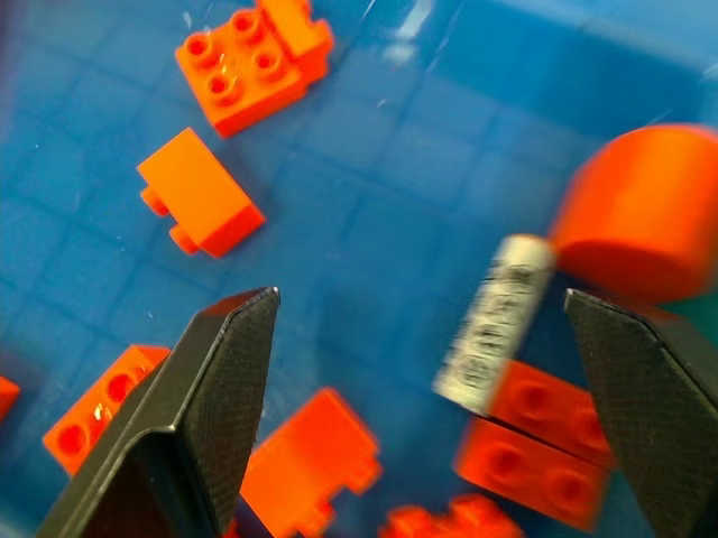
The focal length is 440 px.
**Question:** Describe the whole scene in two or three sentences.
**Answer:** Several orange-red toy building bricks are scattered over a blue surface marked with a faint grid. On the right, a pale cylinder with dark printing lies near a rounded orange object. Two dark gripper fingers reach in from the lower left and the right.

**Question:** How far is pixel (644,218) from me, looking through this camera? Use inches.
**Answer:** 3.9

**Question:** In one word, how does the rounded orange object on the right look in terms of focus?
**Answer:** Blurry

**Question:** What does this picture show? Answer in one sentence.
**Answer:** Orange-red toy bricks, a rounded orange object and a pale printed cylinder lie on a blue surface, with two dark gripper fingers in view.

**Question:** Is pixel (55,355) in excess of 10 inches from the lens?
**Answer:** No

